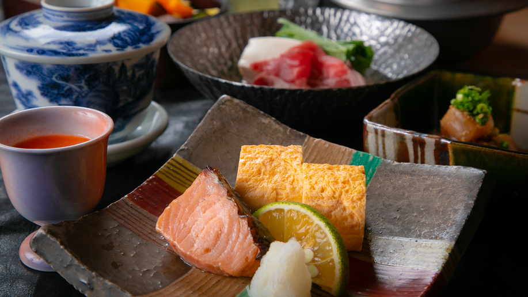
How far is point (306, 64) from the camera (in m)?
0.613
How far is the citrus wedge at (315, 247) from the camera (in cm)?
45.4
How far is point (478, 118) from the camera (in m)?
0.534
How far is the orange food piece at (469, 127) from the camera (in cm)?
53.2
